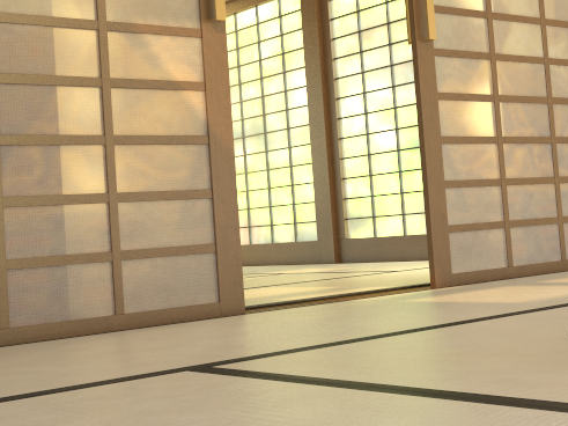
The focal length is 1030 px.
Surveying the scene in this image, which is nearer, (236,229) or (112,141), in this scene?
(112,141)

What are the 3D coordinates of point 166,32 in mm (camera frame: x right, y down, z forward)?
(-387, -590, 3344)

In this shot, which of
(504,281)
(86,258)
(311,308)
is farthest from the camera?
(504,281)

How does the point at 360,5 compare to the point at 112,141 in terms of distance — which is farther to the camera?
the point at 360,5

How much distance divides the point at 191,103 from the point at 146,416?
6.39ft

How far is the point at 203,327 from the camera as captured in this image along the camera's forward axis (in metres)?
3.05

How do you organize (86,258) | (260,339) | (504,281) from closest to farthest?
1. (260,339)
2. (86,258)
3. (504,281)

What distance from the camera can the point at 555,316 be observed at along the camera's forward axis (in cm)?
260

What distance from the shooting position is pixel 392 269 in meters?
5.97

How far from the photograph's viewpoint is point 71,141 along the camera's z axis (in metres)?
3.11

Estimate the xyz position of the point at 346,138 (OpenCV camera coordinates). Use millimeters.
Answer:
(462, -553, 7564)

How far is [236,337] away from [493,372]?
1030mm

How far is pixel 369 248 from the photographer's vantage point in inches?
291

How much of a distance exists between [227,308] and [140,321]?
0.33 meters

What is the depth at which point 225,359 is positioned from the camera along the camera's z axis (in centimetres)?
221

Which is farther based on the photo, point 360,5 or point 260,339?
point 360,5

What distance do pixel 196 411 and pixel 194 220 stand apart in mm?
1827

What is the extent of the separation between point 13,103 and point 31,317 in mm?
627

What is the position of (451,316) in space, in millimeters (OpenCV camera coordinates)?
(457, 281, 2804)

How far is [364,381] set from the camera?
176 cm

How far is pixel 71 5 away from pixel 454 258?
187 cm

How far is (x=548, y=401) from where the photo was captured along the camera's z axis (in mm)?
1450

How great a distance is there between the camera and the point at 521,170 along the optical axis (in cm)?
445
